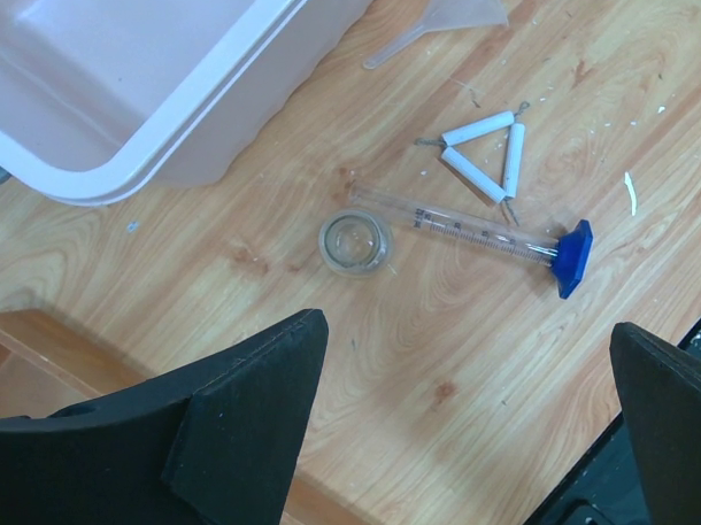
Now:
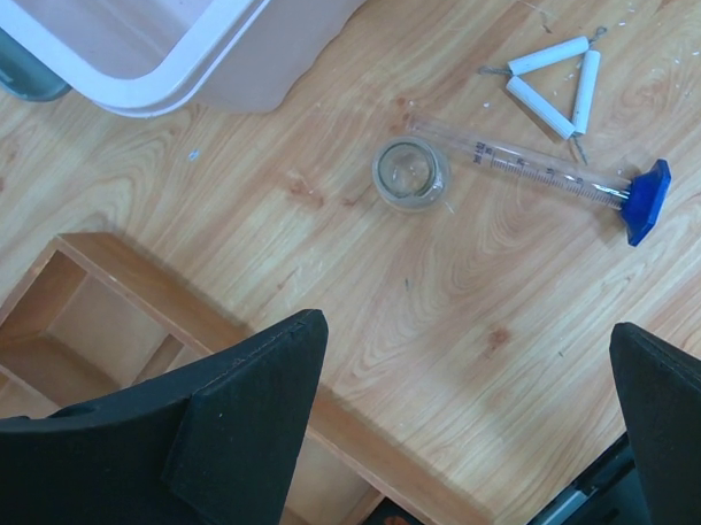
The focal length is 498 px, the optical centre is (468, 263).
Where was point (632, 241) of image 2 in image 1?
[563, 294]
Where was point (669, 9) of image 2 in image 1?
[582, 87]
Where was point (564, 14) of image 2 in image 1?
[491, 91]
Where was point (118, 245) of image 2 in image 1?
[48, 321]
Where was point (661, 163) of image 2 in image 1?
[583, 223]
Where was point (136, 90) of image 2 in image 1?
[88, 181]
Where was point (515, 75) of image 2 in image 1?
[449, 145]
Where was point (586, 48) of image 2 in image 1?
[512, 121]
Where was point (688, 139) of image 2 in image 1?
[606, 199]
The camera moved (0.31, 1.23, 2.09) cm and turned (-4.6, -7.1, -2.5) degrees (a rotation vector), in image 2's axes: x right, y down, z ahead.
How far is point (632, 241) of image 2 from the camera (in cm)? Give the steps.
In image 1: (563, 294)
Lens distortion: small
With the camera's turn undone = (563, 294) rotated by (4.6, 7.1, 2.5) degrees = (628, 260)
Parallax in y = 260 − 241 = 19 px
Pixels from centre = 260 − 263 = -3 px
Depth = (focal length × move down − pixels from centre × move ahead) / parallax = (498 × 1.23 − (-3) × 2.09) / 19 = (612.54 − (-6.27)) / 19 = 618.81 / 19 = 32.6 cm
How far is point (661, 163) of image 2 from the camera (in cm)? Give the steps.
In image 1: (583, 223)
Lens distortion: small
With the camera's turn undone = (583, 223) rotated by (4.6, 7.1, 2.5) degrees = (654, 187)
Parallax in y = 187 − 163 = 24 px
Pixels from centre = 187 − 263 = -76 px
Depth = (focal length × move down − pixels from centre × move ahead) / parallax = (498 × 1.23 − (-76) × 2.09) / 24 = (612.54 − (-158.84)) / 24 = 771.38 / 24 = 32.1 cm
